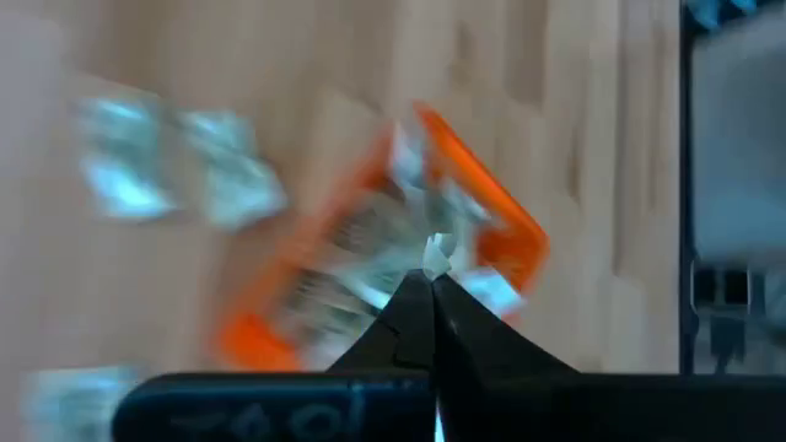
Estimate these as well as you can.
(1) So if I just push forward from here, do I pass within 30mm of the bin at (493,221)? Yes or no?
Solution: No.
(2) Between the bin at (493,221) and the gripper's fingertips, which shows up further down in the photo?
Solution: The gripper's fingertips are further down in the photo.
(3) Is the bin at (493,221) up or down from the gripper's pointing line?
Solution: Move down.
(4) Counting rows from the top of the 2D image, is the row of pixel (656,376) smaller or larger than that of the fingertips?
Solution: The row number is larger for pixel (656,376).
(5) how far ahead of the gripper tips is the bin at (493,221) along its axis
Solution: The bin at (493,221): 130mm.
